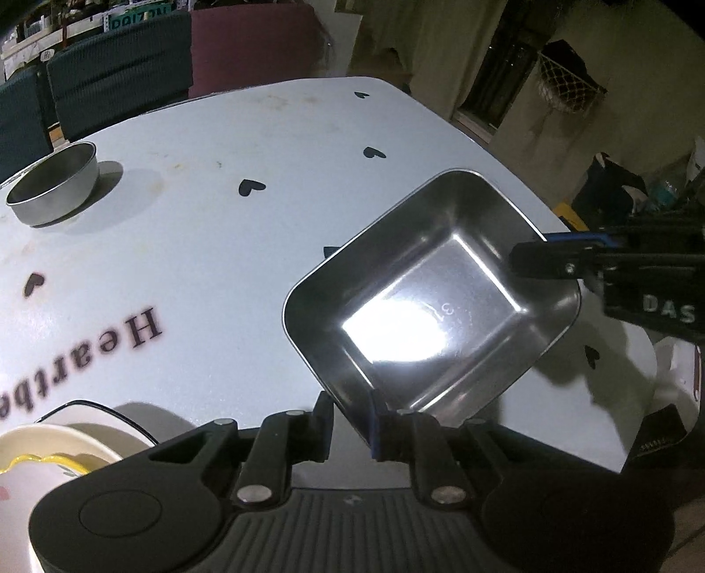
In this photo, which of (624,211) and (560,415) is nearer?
(560,415)

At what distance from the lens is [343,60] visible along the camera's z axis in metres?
1.597

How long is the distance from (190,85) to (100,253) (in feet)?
2.295

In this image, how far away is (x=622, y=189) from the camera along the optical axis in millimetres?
1019

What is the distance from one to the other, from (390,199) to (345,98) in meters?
0.232

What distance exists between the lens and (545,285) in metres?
0.144

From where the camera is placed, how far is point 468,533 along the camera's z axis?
0.043m

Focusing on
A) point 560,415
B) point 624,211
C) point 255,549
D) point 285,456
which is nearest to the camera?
point 255,549

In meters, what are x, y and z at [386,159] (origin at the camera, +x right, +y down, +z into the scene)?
(0.034, -0.177, 0.325)

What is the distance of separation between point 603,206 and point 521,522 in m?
1.682

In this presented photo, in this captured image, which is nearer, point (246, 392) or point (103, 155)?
point (246, 392)

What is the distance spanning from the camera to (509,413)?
0.698ft

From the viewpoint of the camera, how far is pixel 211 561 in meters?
0.037

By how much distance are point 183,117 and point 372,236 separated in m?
0.340

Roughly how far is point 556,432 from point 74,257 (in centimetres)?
40.9

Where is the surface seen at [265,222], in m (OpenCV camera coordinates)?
(-0.070, -0.079, 0.245)

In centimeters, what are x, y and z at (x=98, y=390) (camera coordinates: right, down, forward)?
(-15.8, 4.2, 15.5)

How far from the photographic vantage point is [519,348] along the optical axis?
0.149 meters

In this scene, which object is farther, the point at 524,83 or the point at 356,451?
the point at 524,83

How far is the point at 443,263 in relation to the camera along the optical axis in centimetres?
17.1

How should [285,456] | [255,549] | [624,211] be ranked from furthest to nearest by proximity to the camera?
[624,211]
[285,456]
[255,549]

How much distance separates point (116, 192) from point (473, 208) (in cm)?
29.8

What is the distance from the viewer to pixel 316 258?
237 mm
